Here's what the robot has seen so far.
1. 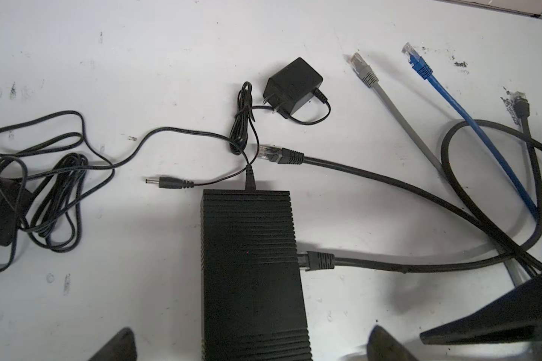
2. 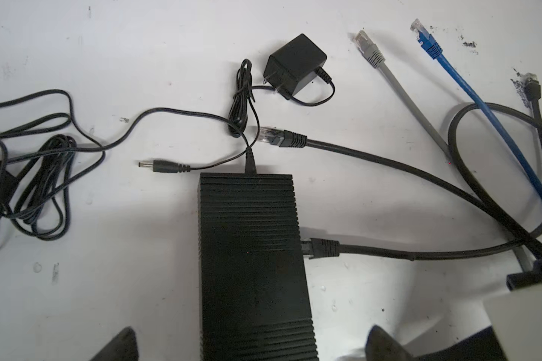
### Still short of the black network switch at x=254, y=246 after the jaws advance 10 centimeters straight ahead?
no

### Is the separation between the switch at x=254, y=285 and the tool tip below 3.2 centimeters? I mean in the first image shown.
no

